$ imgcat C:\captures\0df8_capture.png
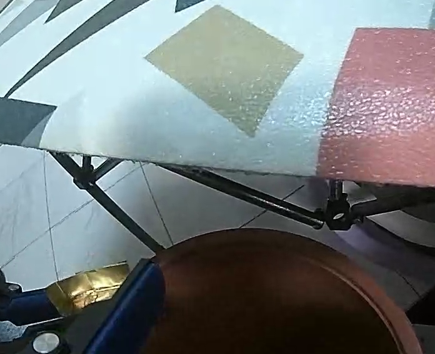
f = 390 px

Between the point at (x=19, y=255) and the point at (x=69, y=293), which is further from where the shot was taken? The point at (x=19, y=255) is further.
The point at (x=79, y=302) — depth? I'd say 8.2 inches.
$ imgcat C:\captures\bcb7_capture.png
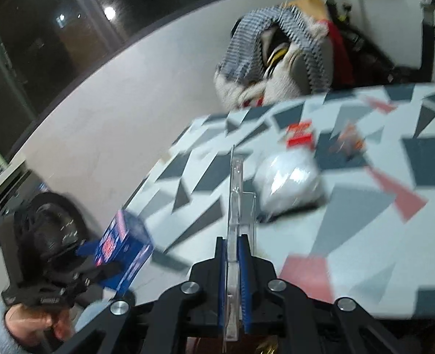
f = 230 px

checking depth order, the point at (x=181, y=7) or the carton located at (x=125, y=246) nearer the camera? The carton located at (x=125, y=246) is closest.
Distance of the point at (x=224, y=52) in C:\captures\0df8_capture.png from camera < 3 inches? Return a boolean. false
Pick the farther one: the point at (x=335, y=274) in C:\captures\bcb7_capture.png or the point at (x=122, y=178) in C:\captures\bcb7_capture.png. That would be the point at (x=122, y=178) in C:\captures\bcb7_capture.png.
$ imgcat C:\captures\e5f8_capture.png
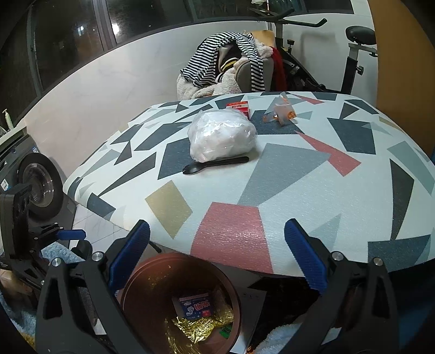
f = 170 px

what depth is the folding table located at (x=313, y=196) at I'd estimate 6.6 inches.
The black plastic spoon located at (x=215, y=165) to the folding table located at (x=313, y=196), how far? They're about 5.9 inches apart.
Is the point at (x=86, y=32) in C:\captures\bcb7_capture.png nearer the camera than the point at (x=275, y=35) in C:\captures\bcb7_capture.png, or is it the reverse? Going with the point at (x=275, y=35) in C:\captures\bcb7_capture.png.
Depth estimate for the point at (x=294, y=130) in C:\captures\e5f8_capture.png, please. Roughly 11.3 inches.
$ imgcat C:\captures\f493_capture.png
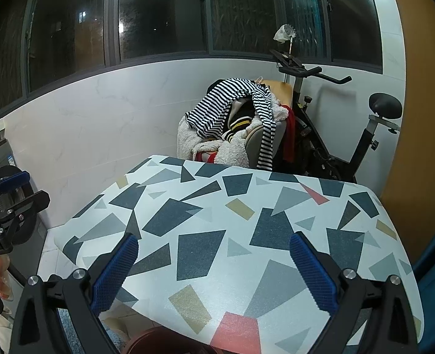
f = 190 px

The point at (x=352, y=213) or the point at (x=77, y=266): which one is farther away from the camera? I think the point at (x=352, y=213).
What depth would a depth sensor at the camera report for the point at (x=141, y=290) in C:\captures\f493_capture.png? Its depth is about 11.7 inches.
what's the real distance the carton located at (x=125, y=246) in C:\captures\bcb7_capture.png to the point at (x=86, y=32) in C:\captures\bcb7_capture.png Estimated: 58.7 inches.
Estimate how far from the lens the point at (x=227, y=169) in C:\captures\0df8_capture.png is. About 5.5 inches.
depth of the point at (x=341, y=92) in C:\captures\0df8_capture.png I'd estimate 5.0 inches.
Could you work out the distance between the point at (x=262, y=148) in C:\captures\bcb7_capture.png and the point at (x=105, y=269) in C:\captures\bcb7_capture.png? Just about 16.5 inches.
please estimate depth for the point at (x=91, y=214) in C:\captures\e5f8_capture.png The depth is 40.1 inches.
